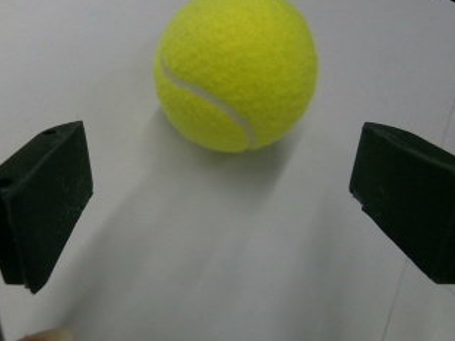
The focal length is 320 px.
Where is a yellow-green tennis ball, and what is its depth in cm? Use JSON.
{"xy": [236, 59], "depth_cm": 10.5}
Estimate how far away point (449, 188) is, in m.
0.067
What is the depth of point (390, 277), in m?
0.137
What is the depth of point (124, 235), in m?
0.126
